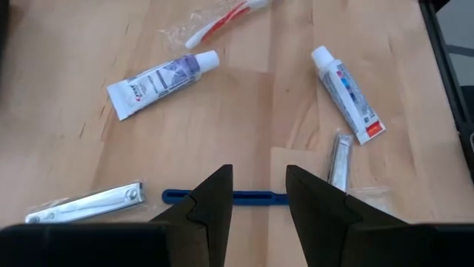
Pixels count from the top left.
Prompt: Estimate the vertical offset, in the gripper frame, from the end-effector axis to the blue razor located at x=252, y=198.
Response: Down by 5.5 cm.

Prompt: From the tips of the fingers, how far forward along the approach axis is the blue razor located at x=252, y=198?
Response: Roughly 6.3 cm.

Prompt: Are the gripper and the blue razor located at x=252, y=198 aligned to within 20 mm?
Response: No.

